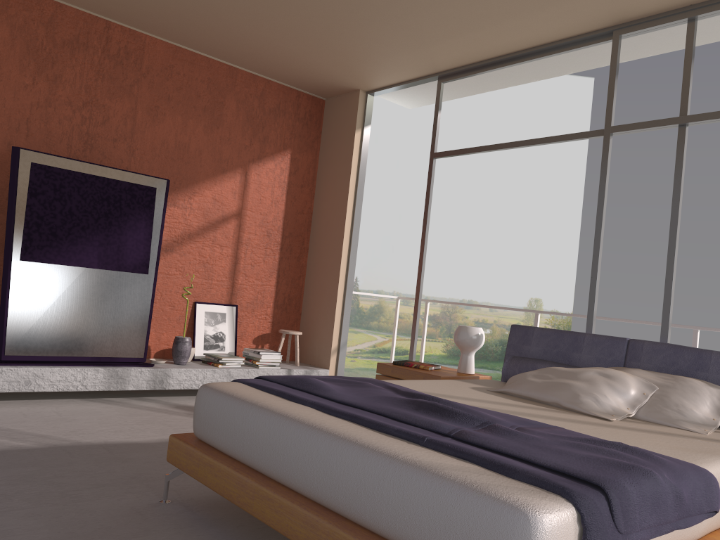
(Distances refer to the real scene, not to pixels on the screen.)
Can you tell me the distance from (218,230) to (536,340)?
3293mm

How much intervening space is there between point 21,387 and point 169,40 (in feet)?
10.6

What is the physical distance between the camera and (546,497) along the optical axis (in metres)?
1.63

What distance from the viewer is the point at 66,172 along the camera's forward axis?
4.76 m

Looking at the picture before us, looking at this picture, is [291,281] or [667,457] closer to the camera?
[667,457]

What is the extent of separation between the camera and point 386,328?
915 inches

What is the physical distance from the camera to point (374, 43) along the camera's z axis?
524cm

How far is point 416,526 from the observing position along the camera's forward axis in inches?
69.2

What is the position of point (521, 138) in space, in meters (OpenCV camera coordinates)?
(6.13, -4.98, 23.70)

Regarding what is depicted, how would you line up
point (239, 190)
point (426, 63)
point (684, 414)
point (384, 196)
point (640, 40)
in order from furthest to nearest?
point (384, 196)
point (239, 190)
point (426, 63)
point (640, 40)
point (684, 414)

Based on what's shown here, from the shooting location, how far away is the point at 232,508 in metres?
2.87

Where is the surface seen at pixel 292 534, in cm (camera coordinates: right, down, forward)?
(-23, 89, 211)

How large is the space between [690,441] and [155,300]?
4.48m

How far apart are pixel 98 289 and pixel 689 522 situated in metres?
4.30

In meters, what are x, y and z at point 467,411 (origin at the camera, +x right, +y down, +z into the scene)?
(0.44, 0.58, 2.56)

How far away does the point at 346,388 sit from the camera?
9.62 feet

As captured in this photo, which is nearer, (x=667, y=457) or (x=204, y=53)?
(x=667, y=457)

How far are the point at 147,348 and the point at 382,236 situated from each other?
1850 cm

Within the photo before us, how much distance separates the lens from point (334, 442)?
2.08 m

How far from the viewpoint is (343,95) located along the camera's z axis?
6629mm

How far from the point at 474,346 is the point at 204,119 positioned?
3375 mm

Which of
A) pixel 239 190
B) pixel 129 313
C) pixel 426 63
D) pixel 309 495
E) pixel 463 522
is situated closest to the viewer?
pixel 463 522

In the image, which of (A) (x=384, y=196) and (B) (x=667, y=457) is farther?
(A) (x=384, y=196)
